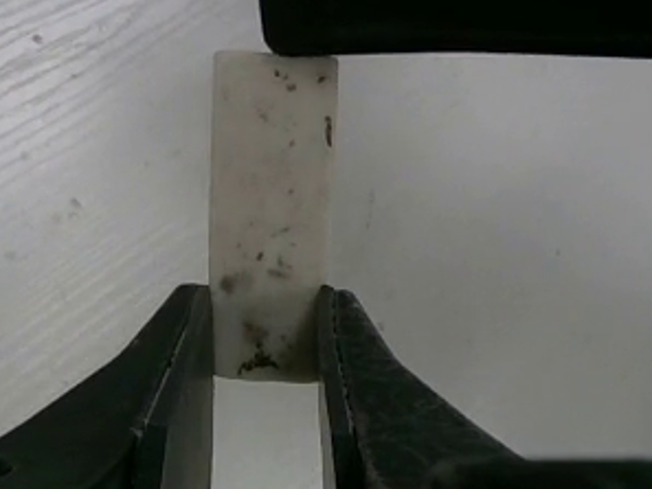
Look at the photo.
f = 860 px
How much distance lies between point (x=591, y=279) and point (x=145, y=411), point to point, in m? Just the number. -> 0.258
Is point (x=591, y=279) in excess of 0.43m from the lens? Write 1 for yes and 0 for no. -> 0
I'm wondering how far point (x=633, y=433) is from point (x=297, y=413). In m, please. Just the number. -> 0.256
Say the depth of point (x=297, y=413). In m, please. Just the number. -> 0.091
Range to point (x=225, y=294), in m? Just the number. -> 0.141
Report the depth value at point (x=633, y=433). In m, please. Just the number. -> 0.315
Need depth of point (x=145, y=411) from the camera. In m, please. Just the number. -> 0.090
